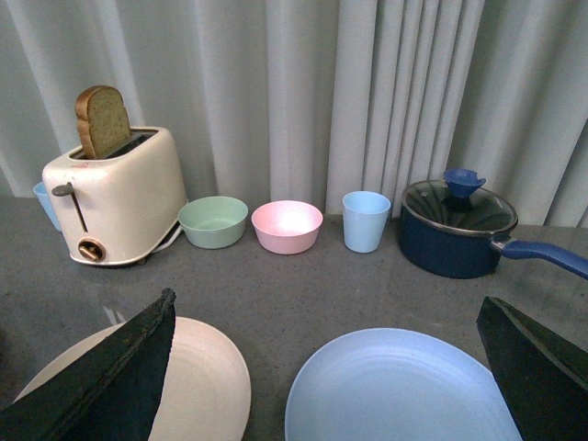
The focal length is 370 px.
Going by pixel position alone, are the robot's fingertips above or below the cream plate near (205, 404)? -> Above.
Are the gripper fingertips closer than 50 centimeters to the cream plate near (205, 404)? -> Yes.
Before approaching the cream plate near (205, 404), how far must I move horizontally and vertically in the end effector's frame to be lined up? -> Left: 96 millimeters; down: 263 millimeters.
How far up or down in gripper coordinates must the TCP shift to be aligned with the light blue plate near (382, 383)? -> Down: 270 millimeters.
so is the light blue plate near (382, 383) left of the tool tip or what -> No.
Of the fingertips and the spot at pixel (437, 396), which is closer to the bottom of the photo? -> The spot at pixel (437, 396).
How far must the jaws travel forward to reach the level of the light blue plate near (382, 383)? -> 175 millimeters.
